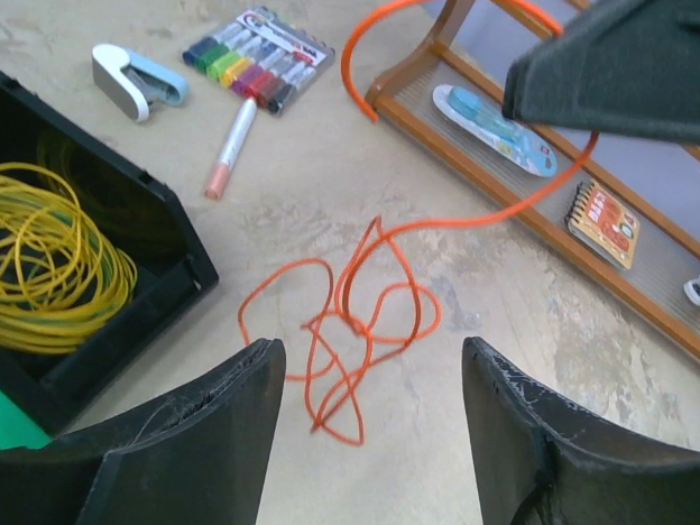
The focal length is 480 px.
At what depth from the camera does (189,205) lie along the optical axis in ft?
1.23

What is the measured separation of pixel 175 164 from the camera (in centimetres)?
39.2

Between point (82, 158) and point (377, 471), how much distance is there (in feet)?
0.85

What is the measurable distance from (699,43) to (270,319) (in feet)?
0.97

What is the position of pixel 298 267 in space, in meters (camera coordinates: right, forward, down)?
(-0.038, 0.378, 0.004)

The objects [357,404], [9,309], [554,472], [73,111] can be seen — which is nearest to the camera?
[554,472]

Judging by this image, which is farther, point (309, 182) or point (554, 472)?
point (309, 182)

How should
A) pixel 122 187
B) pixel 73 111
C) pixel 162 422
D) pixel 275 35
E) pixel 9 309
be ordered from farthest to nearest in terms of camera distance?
pixel 275 35, pixel 73 111, pixel 122 187, pixel 9 309, pixel 162 422

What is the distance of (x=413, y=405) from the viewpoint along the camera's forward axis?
34.4 cm

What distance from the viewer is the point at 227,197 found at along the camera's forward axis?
1.284 ft

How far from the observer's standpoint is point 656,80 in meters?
0.10

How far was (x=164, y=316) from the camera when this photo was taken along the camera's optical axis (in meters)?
0.29

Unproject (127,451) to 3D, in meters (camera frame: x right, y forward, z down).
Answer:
(-0.029, 0.066, 0.025)

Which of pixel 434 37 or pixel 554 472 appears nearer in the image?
pixel 554 472

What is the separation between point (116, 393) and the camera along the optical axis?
287mm

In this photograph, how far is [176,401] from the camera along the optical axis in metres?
0.10

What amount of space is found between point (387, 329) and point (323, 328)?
5.1cm

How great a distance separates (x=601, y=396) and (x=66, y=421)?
0.40 meters

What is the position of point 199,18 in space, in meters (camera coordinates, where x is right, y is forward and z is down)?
(-0.151, 0.505, -0.247)

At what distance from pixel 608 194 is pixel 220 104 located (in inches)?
17.28

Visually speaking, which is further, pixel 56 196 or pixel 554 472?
pixel 56 196

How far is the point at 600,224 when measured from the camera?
499 mm

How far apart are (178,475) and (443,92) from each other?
0.54 m
